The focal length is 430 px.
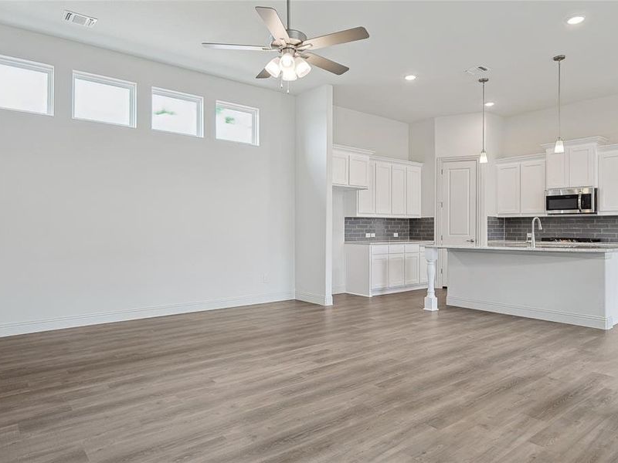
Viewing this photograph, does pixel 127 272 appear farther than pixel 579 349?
Yes

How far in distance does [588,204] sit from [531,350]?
382cm

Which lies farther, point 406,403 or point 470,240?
point 470,240

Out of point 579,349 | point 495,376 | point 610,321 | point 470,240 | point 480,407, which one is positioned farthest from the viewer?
point 470,240

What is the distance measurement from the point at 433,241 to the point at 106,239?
5884 millimetres

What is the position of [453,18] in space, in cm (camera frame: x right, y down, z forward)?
(149, -220, 443)

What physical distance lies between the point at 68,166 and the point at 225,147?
2.08m

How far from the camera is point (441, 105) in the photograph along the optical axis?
24.9 feet

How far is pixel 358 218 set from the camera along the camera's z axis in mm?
7979

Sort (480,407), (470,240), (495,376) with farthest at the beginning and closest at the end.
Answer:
1. (470,240)
2. (495,376)
3. (480,407)

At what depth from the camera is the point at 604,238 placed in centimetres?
695

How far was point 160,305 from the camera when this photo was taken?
5.70 meters

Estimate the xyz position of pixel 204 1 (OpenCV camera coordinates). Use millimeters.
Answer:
(-1000, -2206, 4125)

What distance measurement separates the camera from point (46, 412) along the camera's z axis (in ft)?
8.99

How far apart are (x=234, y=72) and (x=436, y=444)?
533 centimetres

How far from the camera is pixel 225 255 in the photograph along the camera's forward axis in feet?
20.6

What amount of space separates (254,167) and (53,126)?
267 cm

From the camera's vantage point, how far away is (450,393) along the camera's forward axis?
299cm

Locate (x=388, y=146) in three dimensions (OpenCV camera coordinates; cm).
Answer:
(161, -171, 859)

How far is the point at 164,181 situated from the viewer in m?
5.71

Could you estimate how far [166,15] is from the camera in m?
4.43

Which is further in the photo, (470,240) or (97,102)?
(470,240)

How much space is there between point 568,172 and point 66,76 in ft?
24.1
